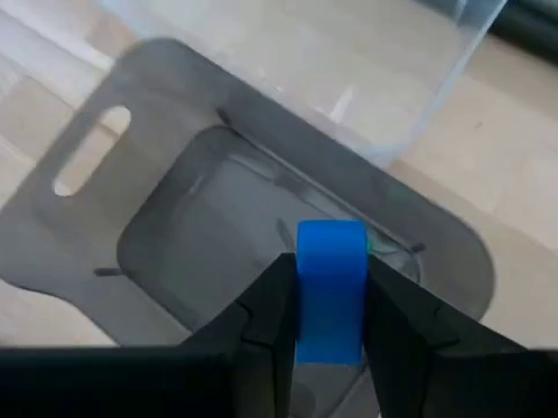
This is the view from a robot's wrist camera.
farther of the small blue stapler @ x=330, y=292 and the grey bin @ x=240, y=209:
grey bin
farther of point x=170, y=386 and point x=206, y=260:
point x=206, y=260
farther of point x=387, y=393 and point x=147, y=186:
point x=147, y=186
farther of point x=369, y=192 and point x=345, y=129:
point x=345, y=129
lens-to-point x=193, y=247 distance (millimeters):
245
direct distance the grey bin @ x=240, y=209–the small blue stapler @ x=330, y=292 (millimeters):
158
